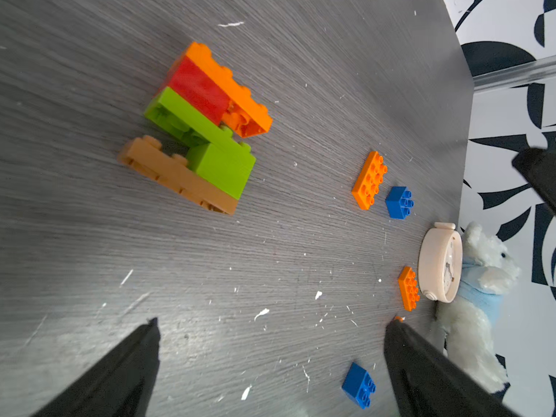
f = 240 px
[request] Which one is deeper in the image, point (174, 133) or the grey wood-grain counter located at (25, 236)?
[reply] point (174, 133)
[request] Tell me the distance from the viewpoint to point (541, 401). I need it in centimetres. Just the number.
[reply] 54.5
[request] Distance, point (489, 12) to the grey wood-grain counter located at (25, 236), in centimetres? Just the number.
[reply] 82.2
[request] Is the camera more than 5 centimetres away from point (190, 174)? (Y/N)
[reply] Y
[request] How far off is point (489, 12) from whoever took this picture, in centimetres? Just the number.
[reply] 53.5
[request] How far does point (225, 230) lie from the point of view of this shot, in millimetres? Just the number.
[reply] 183
